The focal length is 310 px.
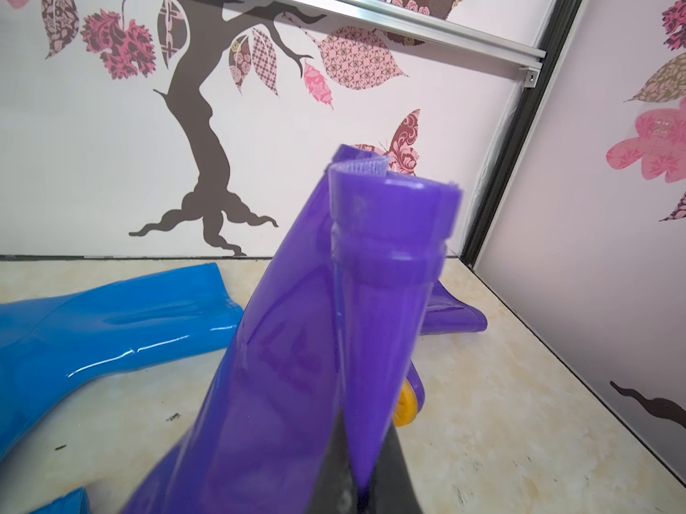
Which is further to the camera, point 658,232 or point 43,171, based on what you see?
point 43,171

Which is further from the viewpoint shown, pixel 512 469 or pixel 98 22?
pixel 98 22

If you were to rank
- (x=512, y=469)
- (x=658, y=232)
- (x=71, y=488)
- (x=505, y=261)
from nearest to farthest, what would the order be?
1. (x=71, y=488)
2. (x=512, y=469)
3. (x=658, y=232)
4. (x=505, y=261)

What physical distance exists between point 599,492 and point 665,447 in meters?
0.21

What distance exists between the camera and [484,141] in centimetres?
70.0

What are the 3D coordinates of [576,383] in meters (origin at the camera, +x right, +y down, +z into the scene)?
(0.367, 0.186, 0.476)

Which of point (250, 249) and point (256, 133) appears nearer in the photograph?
point (256, 133)

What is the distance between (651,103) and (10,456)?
2.865ft

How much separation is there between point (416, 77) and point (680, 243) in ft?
1.60

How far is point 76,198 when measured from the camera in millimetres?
549

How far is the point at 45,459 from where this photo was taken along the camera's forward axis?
0.29 m

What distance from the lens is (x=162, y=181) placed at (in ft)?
1.88

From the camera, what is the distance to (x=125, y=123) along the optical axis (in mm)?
514

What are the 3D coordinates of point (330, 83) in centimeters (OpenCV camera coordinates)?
(-2.2, -29.7, 56.0)

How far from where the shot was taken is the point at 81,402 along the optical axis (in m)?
0.34

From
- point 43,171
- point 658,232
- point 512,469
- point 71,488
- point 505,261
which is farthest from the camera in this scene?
point 505,261

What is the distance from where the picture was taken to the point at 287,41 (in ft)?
1.67

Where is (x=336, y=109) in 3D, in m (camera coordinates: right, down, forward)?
(-0.011, -0.265, 0.586)

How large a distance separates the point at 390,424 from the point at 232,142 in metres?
0.58

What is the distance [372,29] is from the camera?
529mm

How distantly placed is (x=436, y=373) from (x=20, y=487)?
0.44 meters

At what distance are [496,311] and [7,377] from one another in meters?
0.68

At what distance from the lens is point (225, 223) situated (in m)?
0.64
